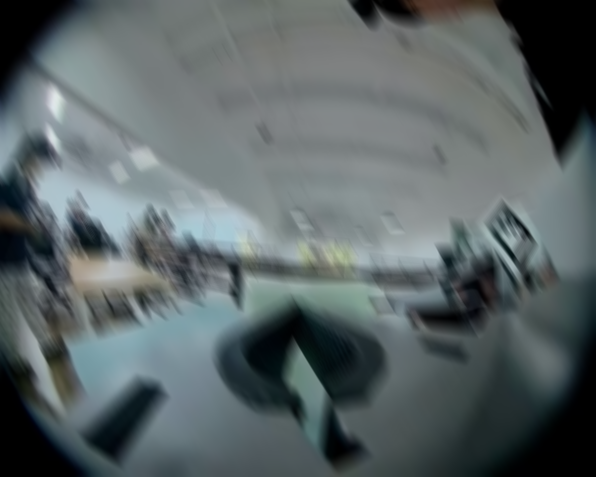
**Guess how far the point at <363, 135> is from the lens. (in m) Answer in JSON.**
{"answer_m": 2.68}

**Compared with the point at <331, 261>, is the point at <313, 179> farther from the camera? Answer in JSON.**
{"answer": false}

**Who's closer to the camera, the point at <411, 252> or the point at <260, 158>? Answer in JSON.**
{"answer": "point at <260, 158>"}

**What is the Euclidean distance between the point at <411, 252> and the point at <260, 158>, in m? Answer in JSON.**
{"answer_m": 6.60}

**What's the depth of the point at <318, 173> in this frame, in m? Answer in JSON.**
{"answer_m": 4.33}

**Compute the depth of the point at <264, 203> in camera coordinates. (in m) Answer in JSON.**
{"answer_m": 5.30}

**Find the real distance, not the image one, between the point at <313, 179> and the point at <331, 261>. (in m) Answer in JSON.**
{"answer_m": 4.11}

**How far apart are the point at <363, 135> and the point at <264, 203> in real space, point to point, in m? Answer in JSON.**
{"answer_m": 4.00}

